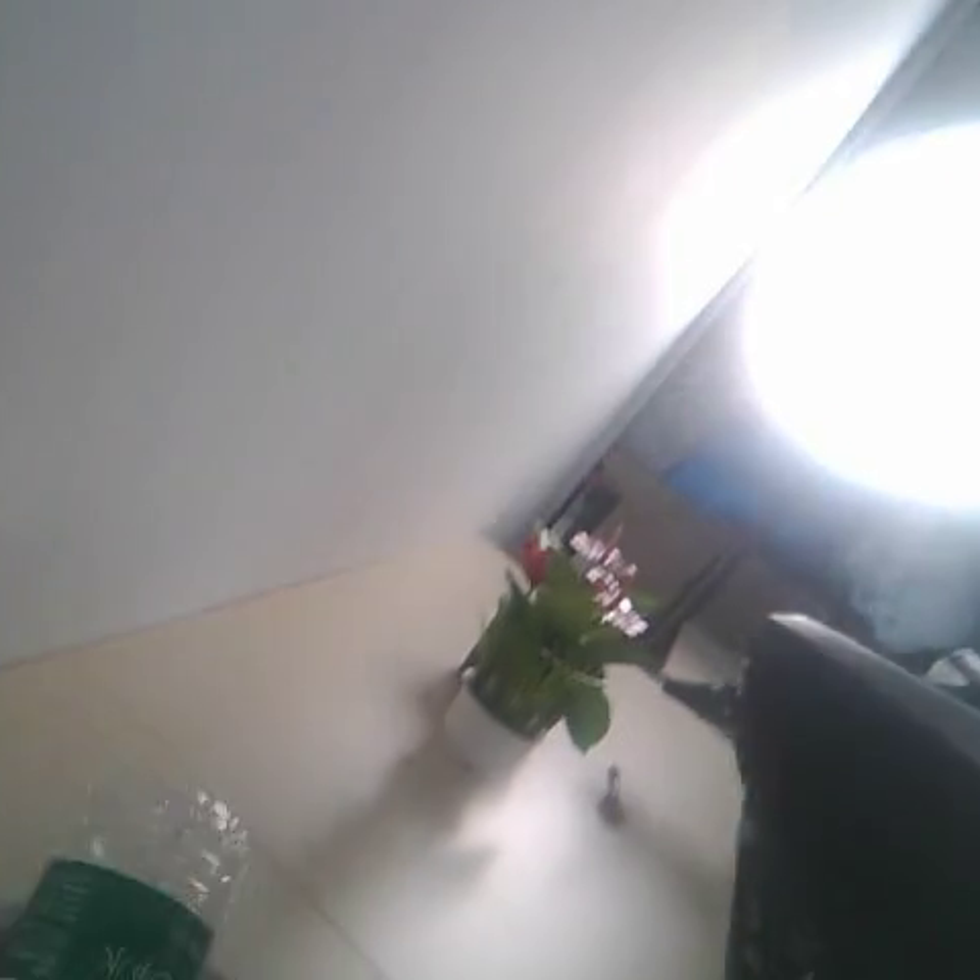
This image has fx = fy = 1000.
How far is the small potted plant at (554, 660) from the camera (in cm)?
115.5
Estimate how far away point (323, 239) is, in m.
0.777
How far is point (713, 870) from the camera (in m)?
1.290
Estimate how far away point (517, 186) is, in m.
0.964
